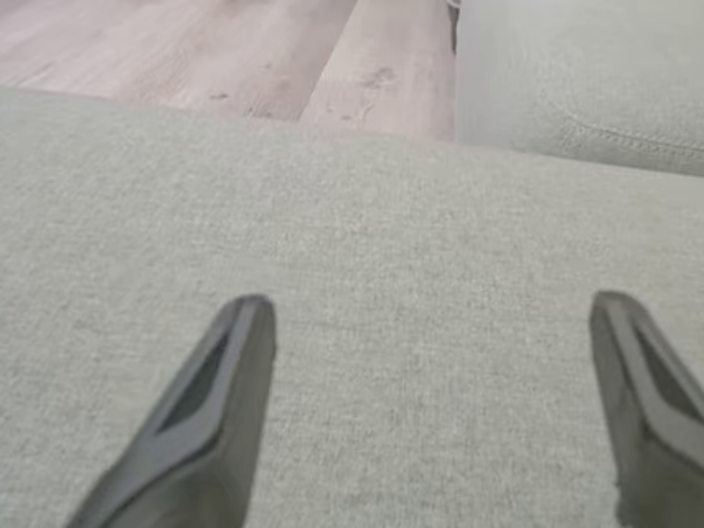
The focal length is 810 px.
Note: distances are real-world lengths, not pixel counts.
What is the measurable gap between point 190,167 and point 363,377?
16.2cm

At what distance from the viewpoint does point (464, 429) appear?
23.0 centimetres

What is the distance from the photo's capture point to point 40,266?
285 millimetres

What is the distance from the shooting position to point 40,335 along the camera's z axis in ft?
0.832

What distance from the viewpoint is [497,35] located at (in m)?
0.915

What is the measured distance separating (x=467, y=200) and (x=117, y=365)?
6.88 inches

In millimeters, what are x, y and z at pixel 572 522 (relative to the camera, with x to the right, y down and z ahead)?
(57, 67, 205)

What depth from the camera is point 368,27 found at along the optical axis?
191.8cm

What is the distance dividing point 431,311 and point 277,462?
84 millimetres

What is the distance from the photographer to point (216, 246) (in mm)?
304

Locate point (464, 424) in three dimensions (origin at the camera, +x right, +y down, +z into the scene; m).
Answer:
(0.032, 0.046, 0.231)

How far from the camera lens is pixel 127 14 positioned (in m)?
1.771

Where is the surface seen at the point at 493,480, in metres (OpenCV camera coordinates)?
(0.038, 0.058, 0.215)

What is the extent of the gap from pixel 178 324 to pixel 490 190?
171 millimetres

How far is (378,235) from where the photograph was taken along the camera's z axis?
0.319 metres

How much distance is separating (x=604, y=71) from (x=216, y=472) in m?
0.643

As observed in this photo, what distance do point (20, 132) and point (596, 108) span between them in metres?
0.415

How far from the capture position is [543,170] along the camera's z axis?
1.351 ft
